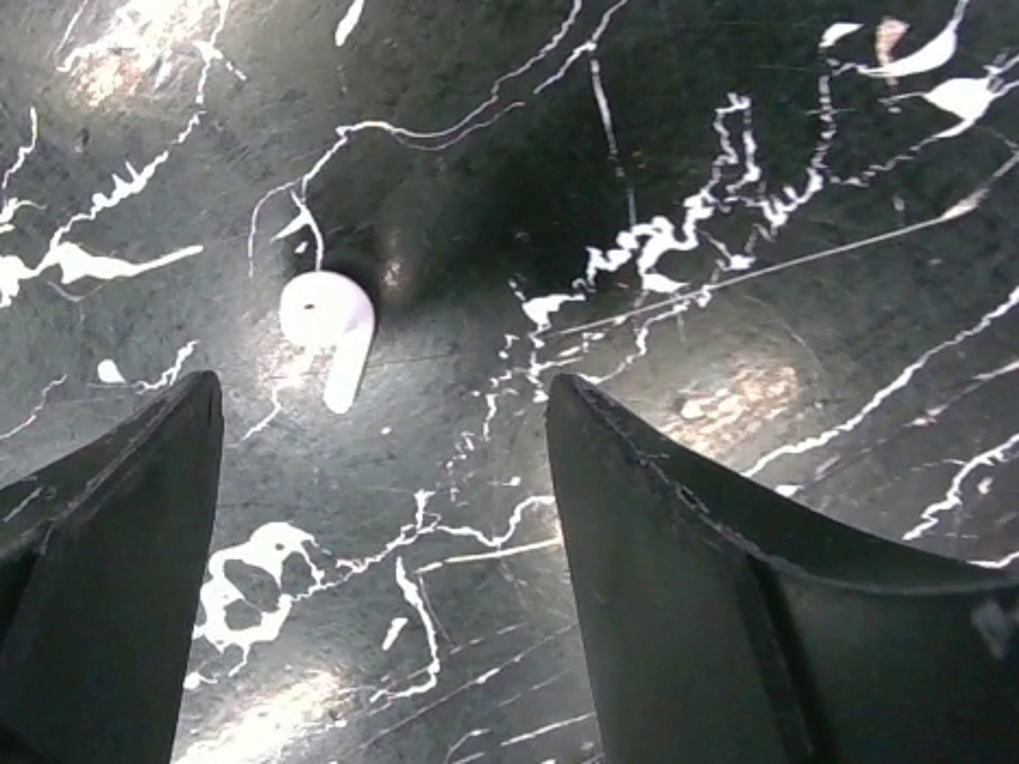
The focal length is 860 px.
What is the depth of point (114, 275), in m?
0.184
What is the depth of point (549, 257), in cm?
16.7
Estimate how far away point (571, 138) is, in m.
0.159
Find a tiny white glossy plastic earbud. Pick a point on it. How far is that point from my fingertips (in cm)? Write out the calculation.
Where the fingertips would meet: at (377, 388), depth ~ 14.9 cm
Tiny white glossy plastic earbud: at (327, 312), depth ~ 16.7 cm
Forward = object depth - fingertip depth = 16.7 - 14.9 = 1.8 cm
Right of the fingertips ~ -1.0 cm
Down from the fingertips ~ -1.2 cm
Total distance = sqrt(forward**2 + right**2 + down**2) = sqrt(1.8**2 + (-1.0)**2 + (-1.2)**2) = 2.4 cm
